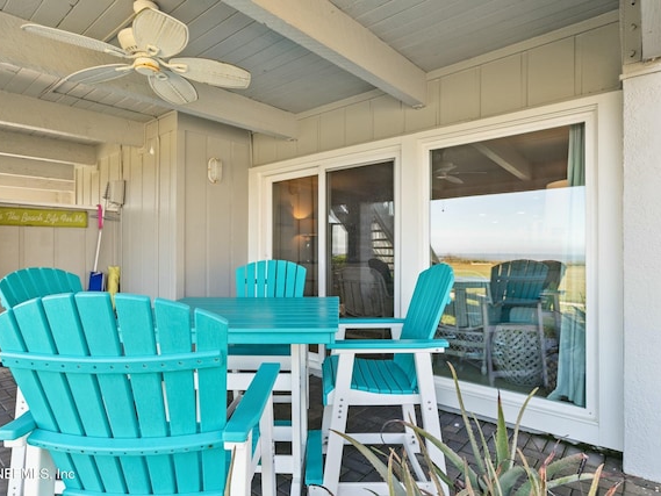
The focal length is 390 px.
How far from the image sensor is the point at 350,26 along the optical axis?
2270mm

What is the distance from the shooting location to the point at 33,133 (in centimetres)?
453

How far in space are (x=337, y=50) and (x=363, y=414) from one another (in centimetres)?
240

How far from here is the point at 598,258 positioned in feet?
7.67

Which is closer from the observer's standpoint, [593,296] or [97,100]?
[593,296]

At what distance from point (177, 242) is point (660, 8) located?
3631mm

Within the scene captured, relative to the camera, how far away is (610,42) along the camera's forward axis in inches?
90.9

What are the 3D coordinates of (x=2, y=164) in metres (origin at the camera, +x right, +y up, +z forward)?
(-4.70, 1.20, 5.40)

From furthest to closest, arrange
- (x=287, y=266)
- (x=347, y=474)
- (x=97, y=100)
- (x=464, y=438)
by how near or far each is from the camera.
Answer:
1. (x=97, y=100)
2. (x=287, y=266)
3. (x=464, y=438)
4. (x=347, y=474)

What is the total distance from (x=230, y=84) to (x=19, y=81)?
2216 millimetres

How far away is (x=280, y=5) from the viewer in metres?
1.85

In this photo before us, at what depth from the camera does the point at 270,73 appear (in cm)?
301

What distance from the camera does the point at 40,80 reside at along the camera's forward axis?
3.17 meters

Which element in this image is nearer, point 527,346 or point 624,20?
point 624,20

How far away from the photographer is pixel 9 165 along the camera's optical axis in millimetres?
5471

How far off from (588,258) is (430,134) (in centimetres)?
136

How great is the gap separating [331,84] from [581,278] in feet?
7.59

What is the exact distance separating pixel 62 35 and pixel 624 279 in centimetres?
310

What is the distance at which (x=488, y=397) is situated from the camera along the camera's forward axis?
2745 millimetres

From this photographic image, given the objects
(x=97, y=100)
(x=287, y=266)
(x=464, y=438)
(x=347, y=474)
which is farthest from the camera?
(x=97, y=100)

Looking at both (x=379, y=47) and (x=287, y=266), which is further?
(x=287, y=266)

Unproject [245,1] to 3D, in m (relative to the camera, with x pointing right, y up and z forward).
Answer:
(-0.38, 1.11, 1.72)

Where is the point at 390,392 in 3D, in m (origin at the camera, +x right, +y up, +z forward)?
(0.28, -0.67, 1.80)
